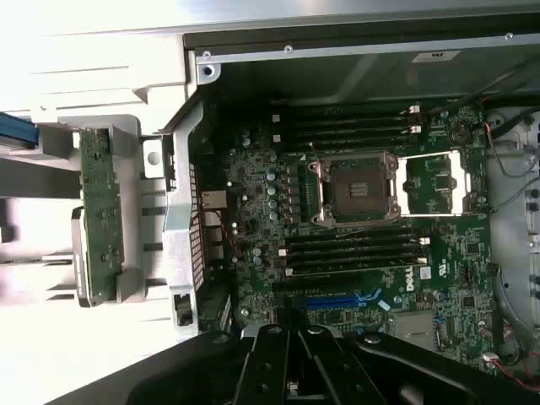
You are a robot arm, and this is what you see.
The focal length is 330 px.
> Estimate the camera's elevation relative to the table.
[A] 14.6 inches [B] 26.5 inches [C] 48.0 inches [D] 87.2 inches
A
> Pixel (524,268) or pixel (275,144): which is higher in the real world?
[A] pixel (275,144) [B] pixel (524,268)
A
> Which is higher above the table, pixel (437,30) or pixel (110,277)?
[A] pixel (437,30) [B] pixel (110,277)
A
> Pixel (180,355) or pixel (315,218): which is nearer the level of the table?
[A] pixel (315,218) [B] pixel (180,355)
A
